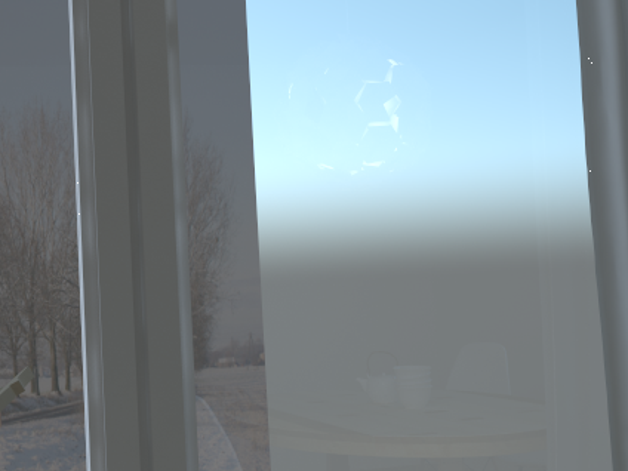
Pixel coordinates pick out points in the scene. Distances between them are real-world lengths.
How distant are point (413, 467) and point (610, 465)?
45 centimetres

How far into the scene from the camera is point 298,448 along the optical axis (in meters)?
2.65

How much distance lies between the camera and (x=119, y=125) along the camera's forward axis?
2537mm

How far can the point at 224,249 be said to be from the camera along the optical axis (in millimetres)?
2623

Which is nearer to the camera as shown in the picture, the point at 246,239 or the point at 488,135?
the point at 246,239

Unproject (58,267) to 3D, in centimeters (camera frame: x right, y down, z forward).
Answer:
(-49, 6, 252)

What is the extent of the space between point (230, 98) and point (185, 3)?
8.4 inches

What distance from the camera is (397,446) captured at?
271 cm

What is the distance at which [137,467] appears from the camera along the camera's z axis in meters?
2.51

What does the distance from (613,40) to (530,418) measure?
2.66ft

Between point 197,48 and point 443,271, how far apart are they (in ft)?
2.27

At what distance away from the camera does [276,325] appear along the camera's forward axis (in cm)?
265

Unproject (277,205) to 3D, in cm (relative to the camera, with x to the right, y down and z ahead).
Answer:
(-7, -6, 266)

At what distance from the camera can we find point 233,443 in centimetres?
261

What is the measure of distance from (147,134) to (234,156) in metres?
0.19

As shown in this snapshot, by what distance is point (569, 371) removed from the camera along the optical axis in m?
2.84

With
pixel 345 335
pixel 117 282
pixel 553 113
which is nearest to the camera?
pixel 117 282

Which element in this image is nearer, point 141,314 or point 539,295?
point 141,314

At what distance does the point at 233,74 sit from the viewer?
2.65 metres

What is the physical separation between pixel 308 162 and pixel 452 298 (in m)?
0.42

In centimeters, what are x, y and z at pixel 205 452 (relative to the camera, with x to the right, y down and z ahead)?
(-21, 42, 259)

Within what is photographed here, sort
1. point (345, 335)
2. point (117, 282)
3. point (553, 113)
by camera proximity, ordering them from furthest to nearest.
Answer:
point (553, 113), point (345, 335), point (117, 282)
